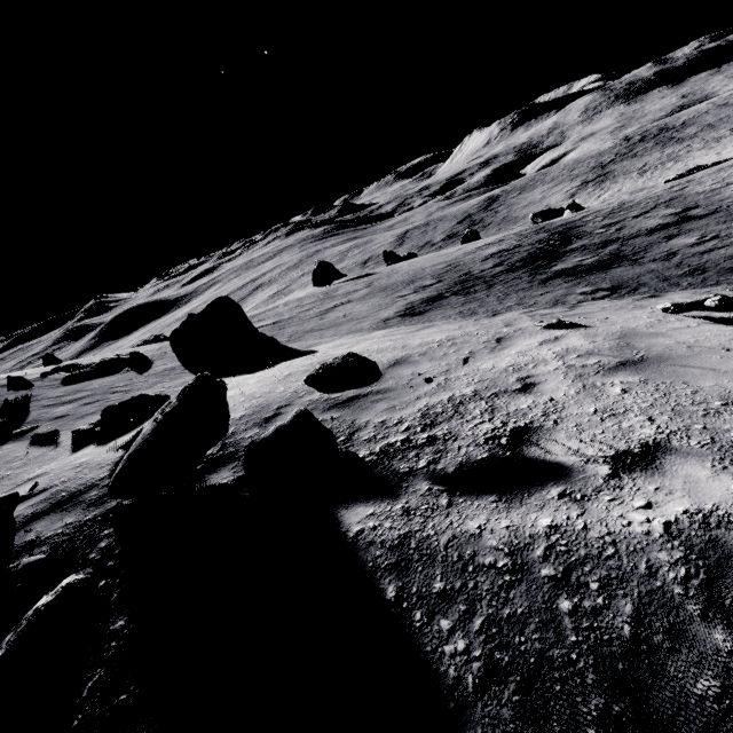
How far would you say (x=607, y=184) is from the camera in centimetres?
5291

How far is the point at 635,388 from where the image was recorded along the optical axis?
425 cm

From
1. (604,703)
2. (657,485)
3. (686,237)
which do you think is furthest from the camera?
(686,237)

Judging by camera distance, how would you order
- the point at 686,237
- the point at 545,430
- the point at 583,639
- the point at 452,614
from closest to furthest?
the point at 583,639 < the point at 452,614 < the point at 545,430 < the point at 686,237

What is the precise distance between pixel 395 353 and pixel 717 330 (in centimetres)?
558

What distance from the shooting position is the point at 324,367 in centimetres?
527

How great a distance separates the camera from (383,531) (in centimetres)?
303

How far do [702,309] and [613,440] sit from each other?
20.5 feet

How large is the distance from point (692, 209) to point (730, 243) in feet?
20.3

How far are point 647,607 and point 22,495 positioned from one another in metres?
8.21

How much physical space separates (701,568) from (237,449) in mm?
5155

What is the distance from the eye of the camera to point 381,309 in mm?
15977

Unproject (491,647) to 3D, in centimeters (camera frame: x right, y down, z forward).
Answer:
(75, 168, 220)

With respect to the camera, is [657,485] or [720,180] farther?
[720,180]

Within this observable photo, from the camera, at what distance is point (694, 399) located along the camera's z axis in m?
3.82

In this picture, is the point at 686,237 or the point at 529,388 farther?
the point at 686,237

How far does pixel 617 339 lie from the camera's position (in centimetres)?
618

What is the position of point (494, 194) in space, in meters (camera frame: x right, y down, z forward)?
(27.61, -37.27, 79.25)

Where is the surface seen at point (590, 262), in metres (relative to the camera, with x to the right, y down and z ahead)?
(8.93, -4.14, 14.62)

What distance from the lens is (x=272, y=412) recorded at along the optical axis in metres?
6.59

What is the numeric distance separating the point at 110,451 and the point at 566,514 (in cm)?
748

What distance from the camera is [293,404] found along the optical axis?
673 centimetres

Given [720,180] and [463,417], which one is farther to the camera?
[720,180]
